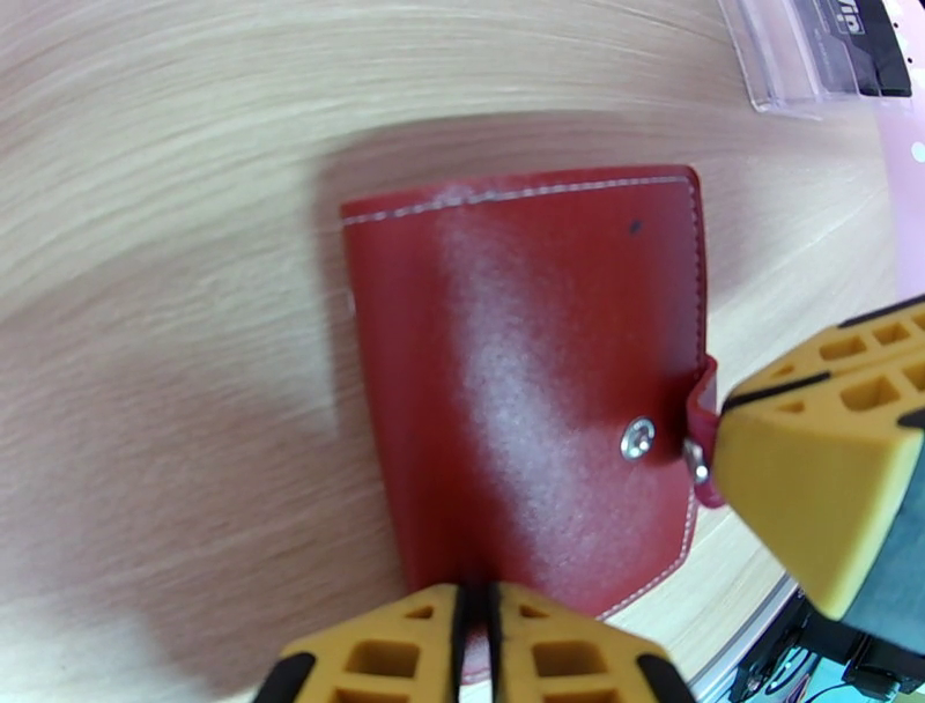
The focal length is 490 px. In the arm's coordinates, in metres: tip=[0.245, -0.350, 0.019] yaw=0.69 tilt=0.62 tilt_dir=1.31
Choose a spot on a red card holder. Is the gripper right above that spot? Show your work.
Red card holder: at (531, 309)
Where the gripper would land: (449, 572)
Error right in the picture ≈ 0.006 m
Error up in the picture ≈ 0.059 m
Picture right, in the arm's axes = (cos(yaw), sin(yaw)) = (cos(0.69), sin(0.69)) = (0.771, 0.637)
Picture up, in the arm's axes = (-sin(yaw), cos(yaw)) = (-0.637, 0.771)
Move = error right × picture right + error up × picture up = 0.006 × (0.771, 0.637) + 0.059 × (-0.637, 0.771) = (-0.033, 0.049) m
Target = tip + move = (0.245, -0.350) + (-0.033, 0.049) = (0.212, -0.301) m
Length of the move = √((-0.033)² + 0.049²) = 0.059 m
Lined up (within 0.02 m)? 0.059 ≥ 0.02, so no
